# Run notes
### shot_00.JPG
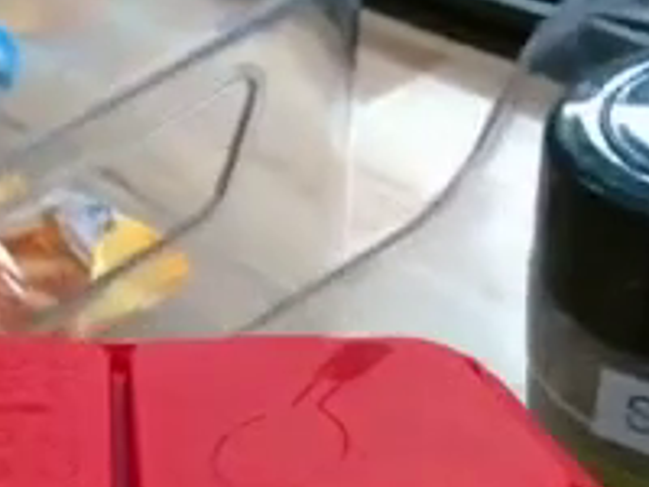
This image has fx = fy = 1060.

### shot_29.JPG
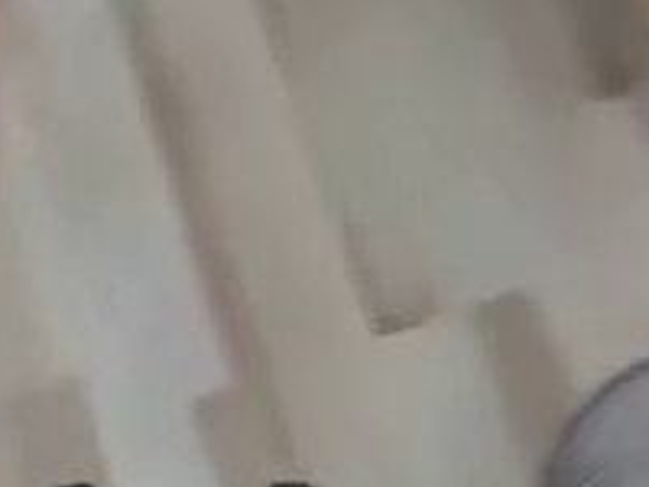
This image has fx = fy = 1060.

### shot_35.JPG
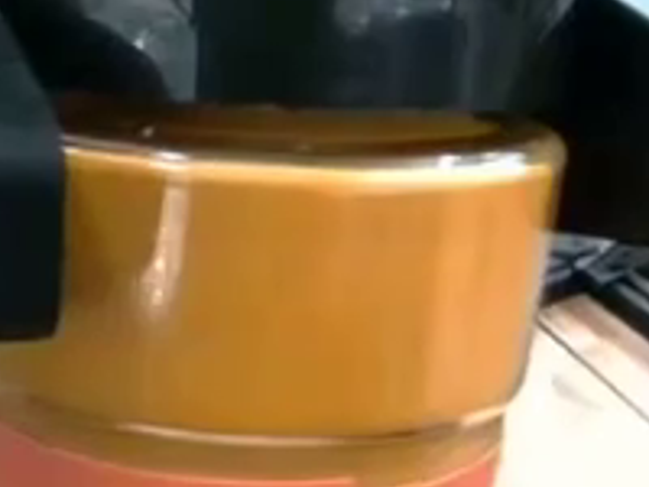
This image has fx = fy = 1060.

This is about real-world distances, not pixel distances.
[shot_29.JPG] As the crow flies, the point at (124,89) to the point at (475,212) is 115 mm.
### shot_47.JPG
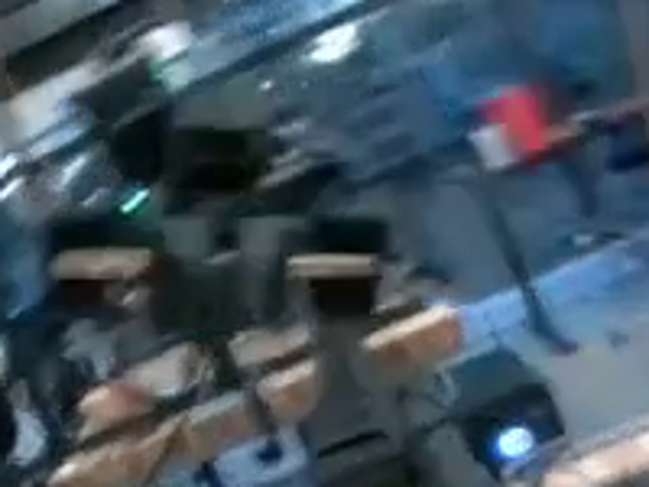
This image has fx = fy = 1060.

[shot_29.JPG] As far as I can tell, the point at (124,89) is 339 mm from the camera.
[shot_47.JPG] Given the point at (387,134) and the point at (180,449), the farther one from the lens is the point at (387,134).
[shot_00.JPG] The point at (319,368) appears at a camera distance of 101 mm.
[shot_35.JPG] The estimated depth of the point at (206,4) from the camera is 62 mm.
